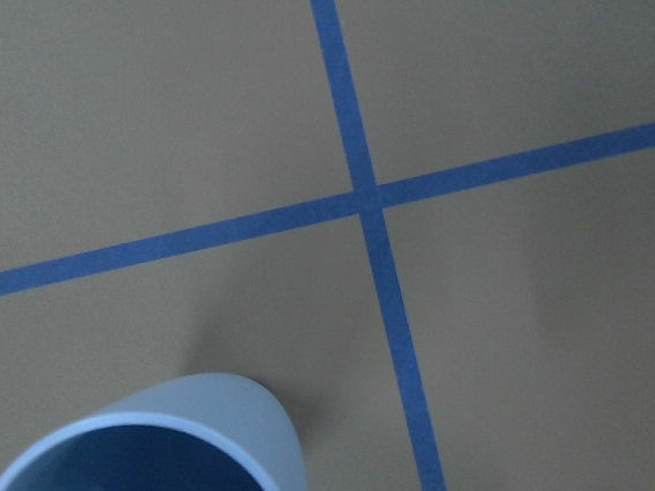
From the surface at [196, 283], how far is the surface at [115, 321]? Give it in cm. Leave out the unit. -> 3.8
distance camera the surface at [170, 200]
Give it in cm. Leave out the unit. -> 22.6
How far does the camera sit from the surface at [115, 321]? Give it in cm. Leave out the unit. -> 22.5
Estimate how far from the lens the surface at [75, 75] is. Give it in cm. Leave out the unit. -> 22.7
